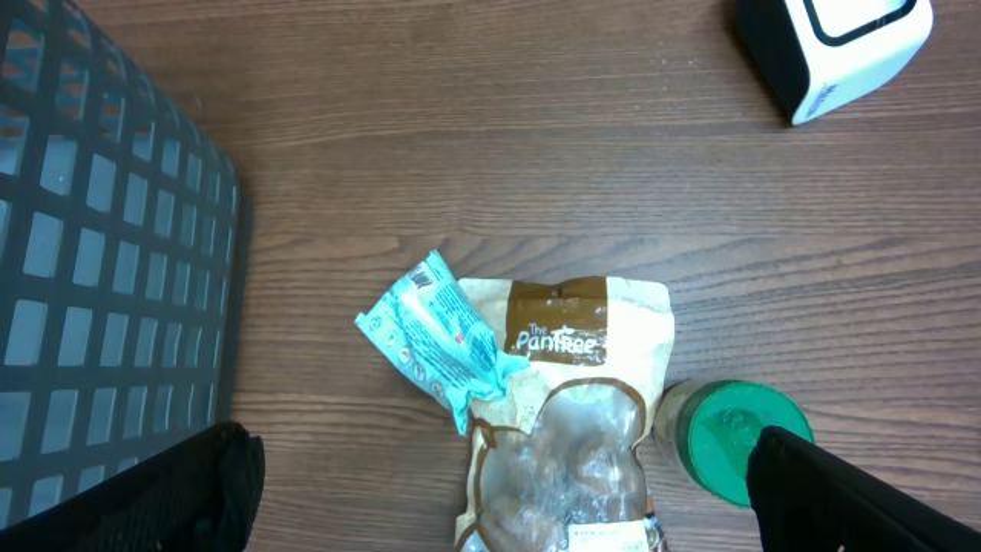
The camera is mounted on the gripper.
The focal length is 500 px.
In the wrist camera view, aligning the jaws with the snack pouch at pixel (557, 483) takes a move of 4 centimetres right and 18 centimetres down.
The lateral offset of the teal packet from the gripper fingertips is 5 centimetres left.
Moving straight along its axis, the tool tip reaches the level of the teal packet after 21 centimetres.
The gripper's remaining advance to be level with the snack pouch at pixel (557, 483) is 15 centimetres.
